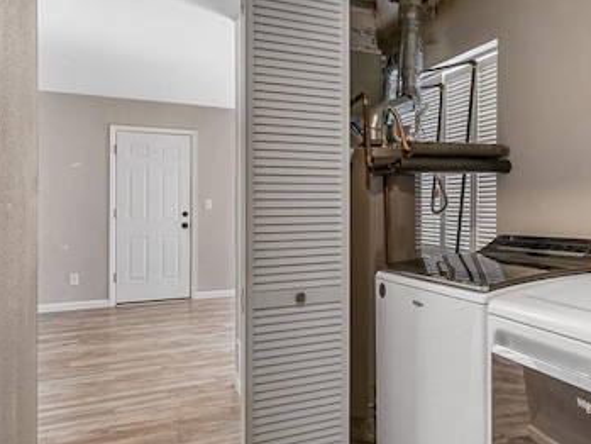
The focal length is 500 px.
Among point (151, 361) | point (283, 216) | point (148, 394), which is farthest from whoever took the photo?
point (151, 361)

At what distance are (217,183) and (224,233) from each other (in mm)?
608

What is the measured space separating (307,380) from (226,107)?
193 inches

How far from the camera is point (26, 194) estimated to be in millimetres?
1570

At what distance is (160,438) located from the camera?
273 centimetres

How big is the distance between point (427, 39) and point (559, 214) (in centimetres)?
149

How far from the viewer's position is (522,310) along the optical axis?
1150 mm

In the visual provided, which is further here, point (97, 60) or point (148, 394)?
point (97, 60)

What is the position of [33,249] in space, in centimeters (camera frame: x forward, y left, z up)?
(169, 77, -8)

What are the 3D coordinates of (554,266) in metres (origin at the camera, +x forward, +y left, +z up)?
(1.58, -0.89, -0.16)

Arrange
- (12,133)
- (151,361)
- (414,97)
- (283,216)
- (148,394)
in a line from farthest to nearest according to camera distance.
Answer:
(151,361), (148,394), (414,97), (283,216), (12,133)

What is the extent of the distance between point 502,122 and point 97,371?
3158mm

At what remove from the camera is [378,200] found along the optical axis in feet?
7.12

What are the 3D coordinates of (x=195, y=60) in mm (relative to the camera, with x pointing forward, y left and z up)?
(4410, 816, 1391)

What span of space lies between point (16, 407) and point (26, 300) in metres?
0.29

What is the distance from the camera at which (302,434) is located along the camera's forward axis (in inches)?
70.9

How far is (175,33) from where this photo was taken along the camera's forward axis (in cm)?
372

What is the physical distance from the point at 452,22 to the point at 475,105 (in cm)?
53

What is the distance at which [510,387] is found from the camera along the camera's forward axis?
119 centimetres

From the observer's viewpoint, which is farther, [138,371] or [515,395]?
[138,371]

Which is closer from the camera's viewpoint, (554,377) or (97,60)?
(554,377)

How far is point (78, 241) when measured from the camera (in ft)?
19.5

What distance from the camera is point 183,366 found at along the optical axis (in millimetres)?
3811
